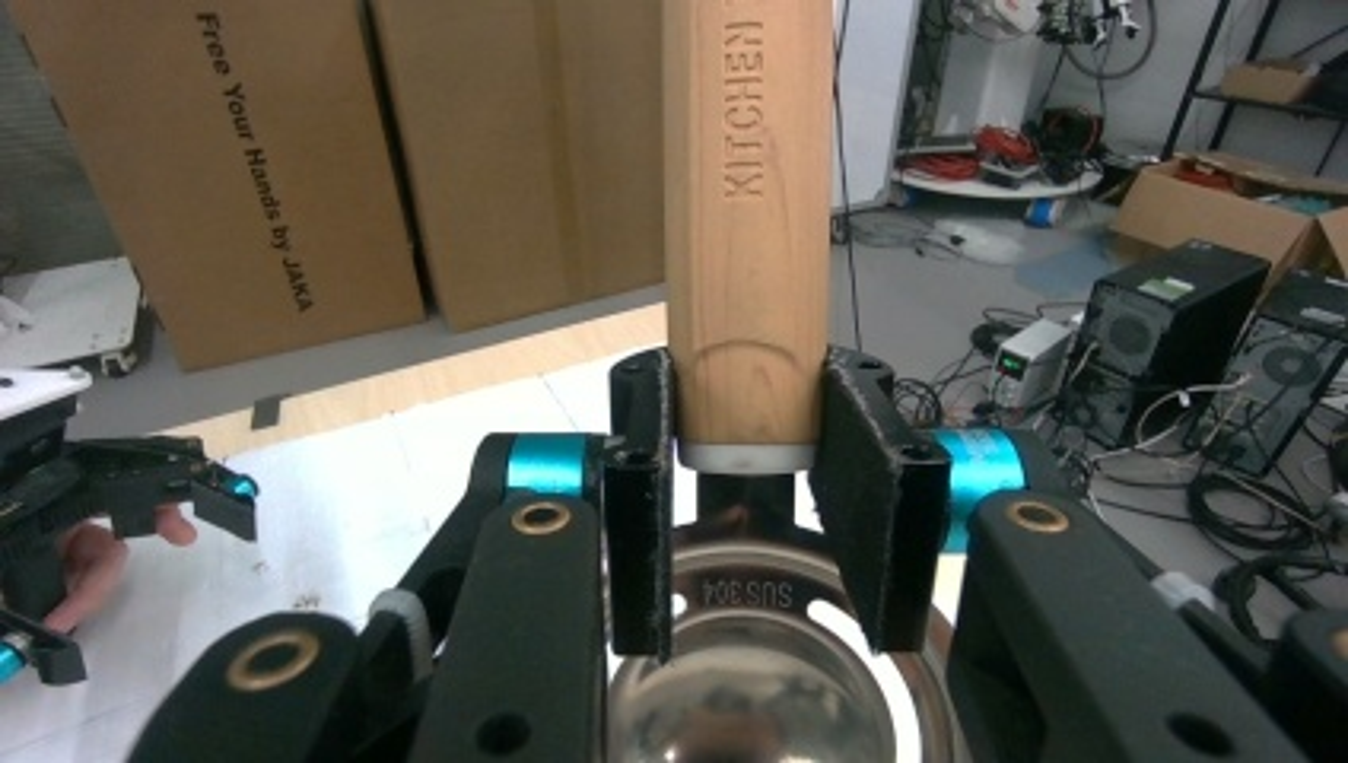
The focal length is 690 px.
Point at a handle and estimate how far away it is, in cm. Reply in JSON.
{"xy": [748, 205], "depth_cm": 10.0}
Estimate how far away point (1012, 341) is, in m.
1.597
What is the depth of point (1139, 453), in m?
1.497
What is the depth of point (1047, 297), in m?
2.144
